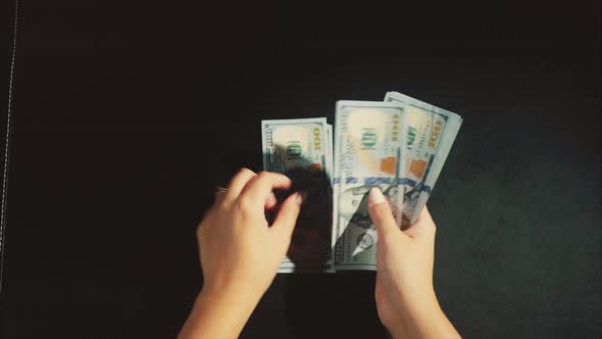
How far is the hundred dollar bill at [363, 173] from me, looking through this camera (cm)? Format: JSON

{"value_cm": 37.8}

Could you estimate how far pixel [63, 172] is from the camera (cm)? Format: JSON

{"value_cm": 41.0}

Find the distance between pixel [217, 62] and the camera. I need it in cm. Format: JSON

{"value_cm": 41.2}

